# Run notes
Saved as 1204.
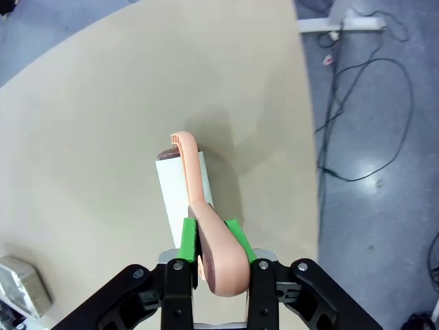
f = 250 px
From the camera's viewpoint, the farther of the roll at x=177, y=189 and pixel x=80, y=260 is pixel x=80, y=260.
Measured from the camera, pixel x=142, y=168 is 11.2 inches away.
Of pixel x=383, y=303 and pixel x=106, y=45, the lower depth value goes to pixel x=106, y=45.
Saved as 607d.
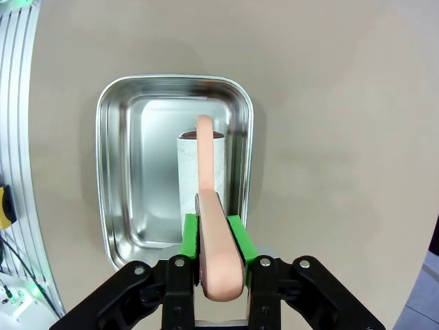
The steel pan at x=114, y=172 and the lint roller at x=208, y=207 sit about 4.9 inches from each other.
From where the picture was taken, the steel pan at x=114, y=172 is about 9.0 inches away.
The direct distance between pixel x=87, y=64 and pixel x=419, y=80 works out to 16.4 inches.
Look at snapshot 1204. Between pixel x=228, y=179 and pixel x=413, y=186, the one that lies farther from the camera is pixel x=413, y=186.
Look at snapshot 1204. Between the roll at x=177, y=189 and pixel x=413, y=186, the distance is 48.4 inches.
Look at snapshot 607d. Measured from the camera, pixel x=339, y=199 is 11.0 inches away.
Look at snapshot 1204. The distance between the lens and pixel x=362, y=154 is 40.0 inches.
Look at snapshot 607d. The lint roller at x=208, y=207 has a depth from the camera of 5.8 inches.
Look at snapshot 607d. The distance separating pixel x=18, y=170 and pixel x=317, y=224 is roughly 20.7 inches.
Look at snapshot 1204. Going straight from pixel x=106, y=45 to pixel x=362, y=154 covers 42.8 inches.
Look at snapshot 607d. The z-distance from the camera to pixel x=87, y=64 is 9.0 inches.
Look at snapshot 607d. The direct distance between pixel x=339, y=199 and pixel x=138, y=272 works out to 10.1 inches.
